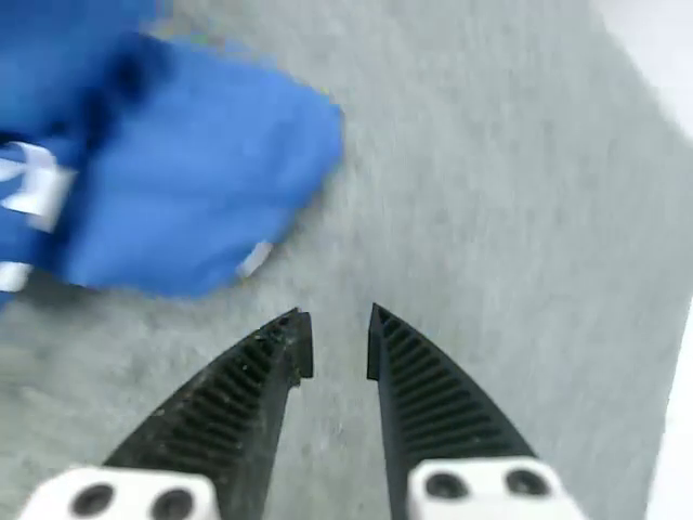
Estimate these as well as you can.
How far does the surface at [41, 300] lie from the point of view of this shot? about 20.5 centimetres
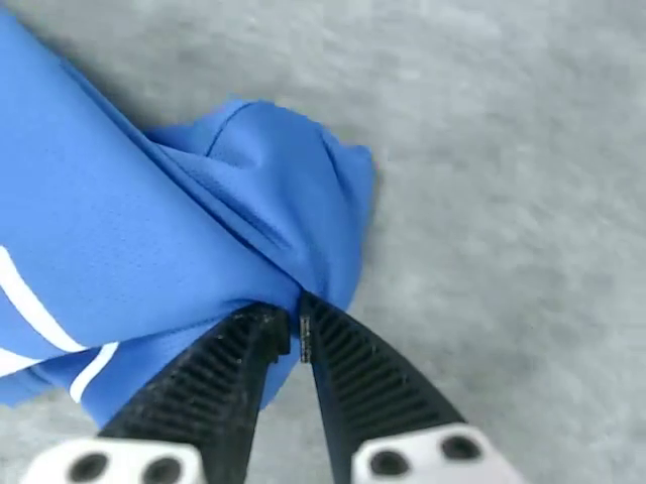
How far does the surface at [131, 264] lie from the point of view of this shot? about 12.0 centimetres
